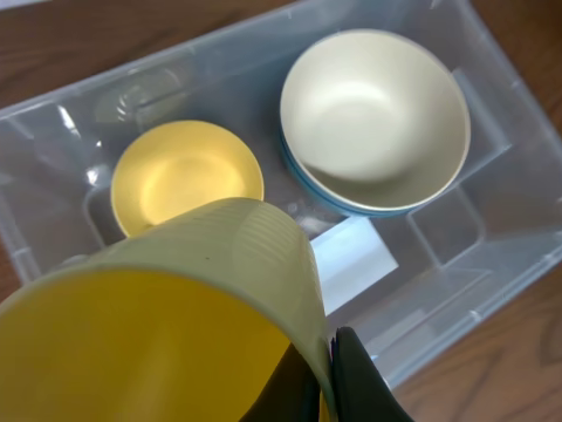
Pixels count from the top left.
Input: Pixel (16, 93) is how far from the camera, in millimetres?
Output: 392 mm.
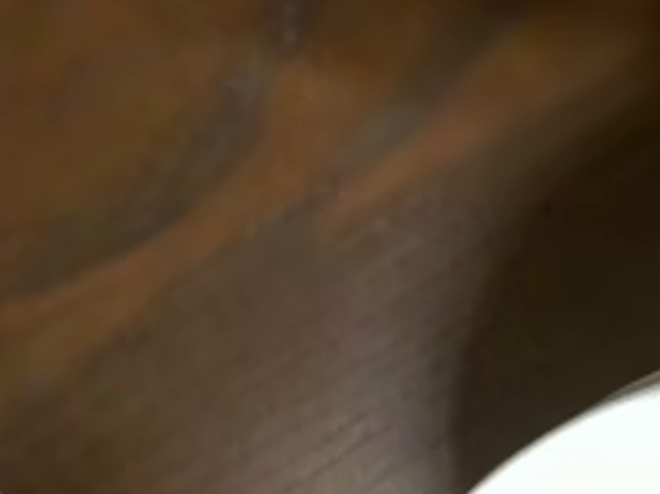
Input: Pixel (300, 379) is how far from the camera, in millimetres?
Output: 176 mm.
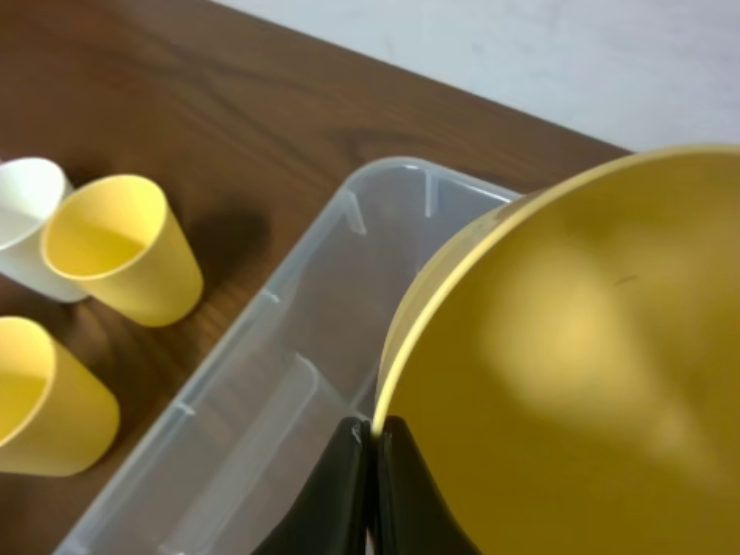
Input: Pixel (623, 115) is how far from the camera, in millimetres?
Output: 357 mm.
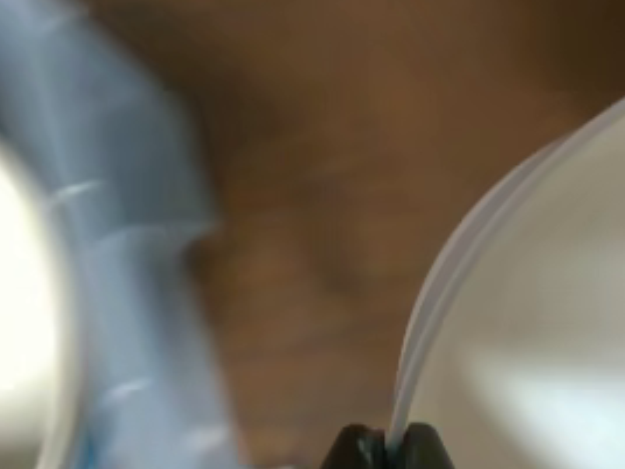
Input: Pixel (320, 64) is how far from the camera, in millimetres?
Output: 315 mm.
